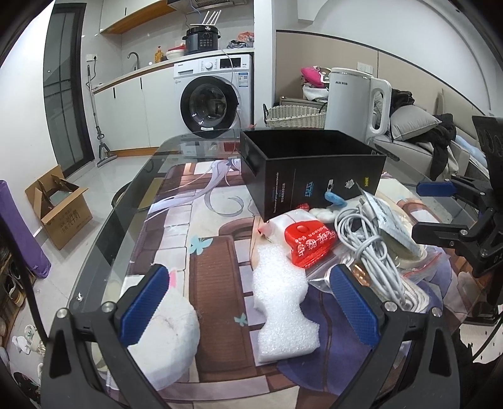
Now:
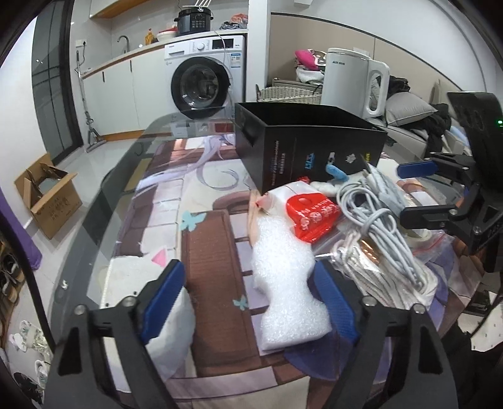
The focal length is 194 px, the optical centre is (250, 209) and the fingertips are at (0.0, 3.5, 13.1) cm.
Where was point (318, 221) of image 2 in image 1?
[313, 248]
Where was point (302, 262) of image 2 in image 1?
[296, 286]
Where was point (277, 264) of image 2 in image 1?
[273, 288]
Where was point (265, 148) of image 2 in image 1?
[266, 180]
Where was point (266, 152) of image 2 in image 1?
[267, 183]
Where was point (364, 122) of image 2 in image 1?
[364, 147]
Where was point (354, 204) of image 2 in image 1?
[350, 230]
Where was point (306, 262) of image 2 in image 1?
[299, 286]
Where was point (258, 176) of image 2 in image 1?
[261, 204]
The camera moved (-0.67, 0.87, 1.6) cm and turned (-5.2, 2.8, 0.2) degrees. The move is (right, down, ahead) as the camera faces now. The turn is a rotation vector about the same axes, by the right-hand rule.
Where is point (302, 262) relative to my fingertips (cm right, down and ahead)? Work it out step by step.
Same point in image 1: (296, 286)
Lens distortion: too large to triangulate
Depth by eye ≈ 11.4 cm
Right of the camera ≈ 3.2 cm
Down from the camera ≈ 3.3 cm
Offset = (right, down, depth) − fingertips = (3.2, 3.3, 11.4) − (0.0, 3.5, 13.1) = (3.2, -0.2, -1.7) cm
Between the fingers? maybe
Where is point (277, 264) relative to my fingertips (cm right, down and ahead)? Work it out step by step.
Same point in image 1: (273, 288)
Lens distortion: small
Corrected for the turn = (273, 288) rotated by (5.2, -2.8, -0.2) degrees = (263, 268)
Parallax in x = 263 − 277 = -14 px
Pixels from centre = 263 − 250 = 13 px
Depth = (focal length × move right − pixels from centre × move ahead) ÷ parallax = (194 × (-0.67) − 13 × 1.6) ÷ (-14) = (-129.98 − 20.8) ÷ (-14) = -150.78 ÷ (-14) = 10.8 cm
Right of the camera ≈ 1.6 cm
Down from the camera ≈ 3.2 cm
Offset = (right, down, depth) − fingertips = (1.6, 3.2, 10.8) − (0.0, 3.5, 13.1) = (1.6, -0.3, -2.3) cm
Between the fingers? yes
